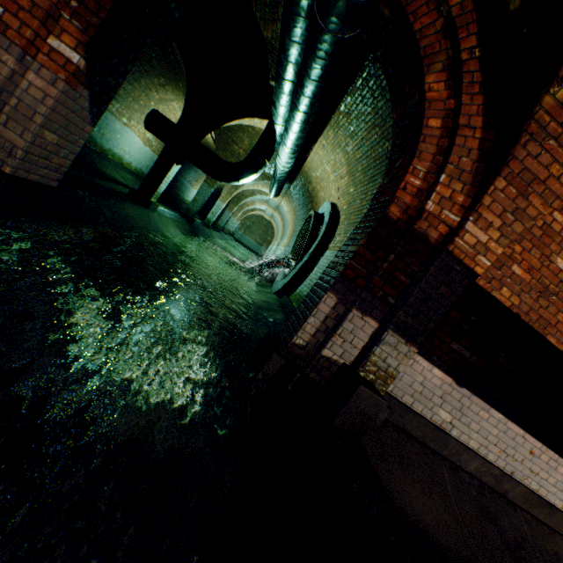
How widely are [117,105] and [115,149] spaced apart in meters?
2.35

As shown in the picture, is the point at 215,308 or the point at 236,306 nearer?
the point at 215,308

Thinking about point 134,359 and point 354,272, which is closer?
point 134,359

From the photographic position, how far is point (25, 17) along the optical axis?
7.78 ft

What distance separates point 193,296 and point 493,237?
172 inches

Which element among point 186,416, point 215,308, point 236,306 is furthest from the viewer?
point 236,306

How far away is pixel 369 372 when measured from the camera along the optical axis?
300 centimetres

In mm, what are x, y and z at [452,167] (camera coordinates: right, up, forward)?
(1734, 1155, 2854)

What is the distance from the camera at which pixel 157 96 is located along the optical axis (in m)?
12.5

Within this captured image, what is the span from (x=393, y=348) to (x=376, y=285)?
696mm

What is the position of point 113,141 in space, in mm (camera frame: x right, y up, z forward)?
(-7711, 6456, 12953)

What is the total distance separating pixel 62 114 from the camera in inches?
109

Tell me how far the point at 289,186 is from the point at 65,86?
41.5 ft

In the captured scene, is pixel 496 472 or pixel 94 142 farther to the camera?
pixel 94 142

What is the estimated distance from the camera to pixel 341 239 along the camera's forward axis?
662 centimetres

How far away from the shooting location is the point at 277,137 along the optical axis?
307 inches

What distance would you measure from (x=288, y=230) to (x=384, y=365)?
60.0 feet

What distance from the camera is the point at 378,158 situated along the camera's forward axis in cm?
550

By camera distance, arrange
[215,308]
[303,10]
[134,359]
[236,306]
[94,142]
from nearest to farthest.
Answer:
[134,359], [303,10], [215,308], [236,306], [94,142]

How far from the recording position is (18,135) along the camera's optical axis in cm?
262

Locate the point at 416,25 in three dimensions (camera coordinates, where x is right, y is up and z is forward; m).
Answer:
(1.34, 2.53, 2.79)

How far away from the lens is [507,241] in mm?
2875

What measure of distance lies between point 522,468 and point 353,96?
645cm
